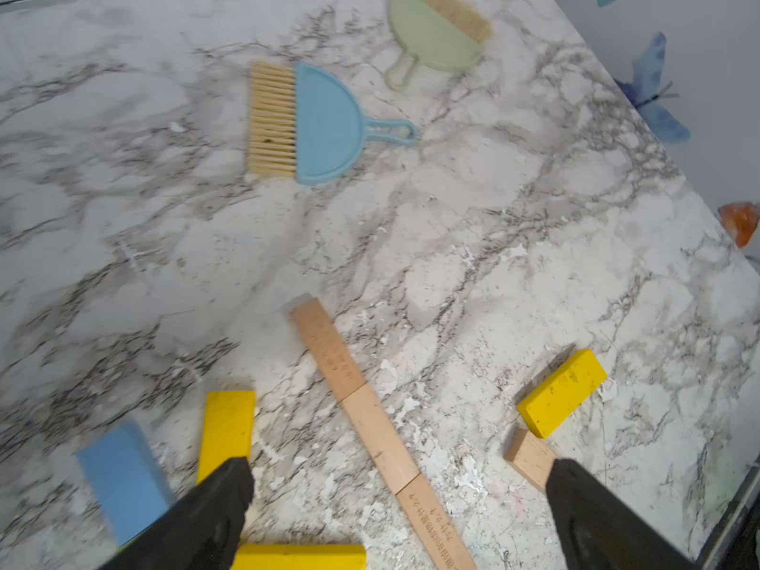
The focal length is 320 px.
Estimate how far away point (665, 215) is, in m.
0.390
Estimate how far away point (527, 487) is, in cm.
27.1
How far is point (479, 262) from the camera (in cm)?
31.3
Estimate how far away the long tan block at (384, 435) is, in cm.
23.5
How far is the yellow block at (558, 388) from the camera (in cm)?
26.5
